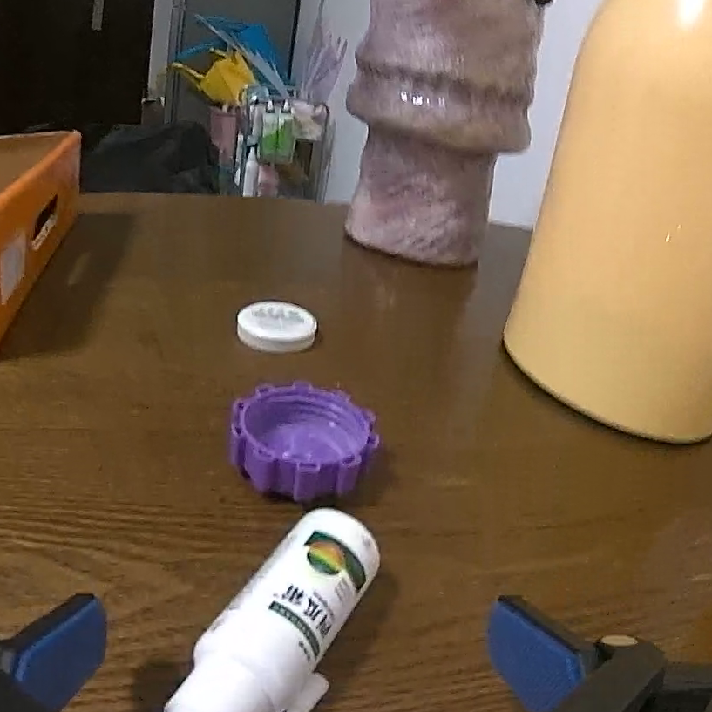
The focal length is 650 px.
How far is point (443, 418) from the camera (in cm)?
29.1
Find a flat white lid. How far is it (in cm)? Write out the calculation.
Location: (275, 326)
Opposite edges: (236, 326), (317, 326)
Size in pixels = 317 - 236 = 81 px
Actual size ≈ 4.1 cm
Depth = focal length * actual size / size in pixels = 650 * 4.1 / 81 = 32.9 cm
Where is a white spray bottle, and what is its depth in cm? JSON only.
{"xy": [274, 640], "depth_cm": 15.1}
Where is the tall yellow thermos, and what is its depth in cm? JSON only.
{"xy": [683, 169], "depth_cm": 23.0}
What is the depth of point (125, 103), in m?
3.98
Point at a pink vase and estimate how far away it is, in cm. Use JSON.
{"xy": [439, 99], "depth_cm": 37.1}
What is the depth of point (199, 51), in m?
2.28
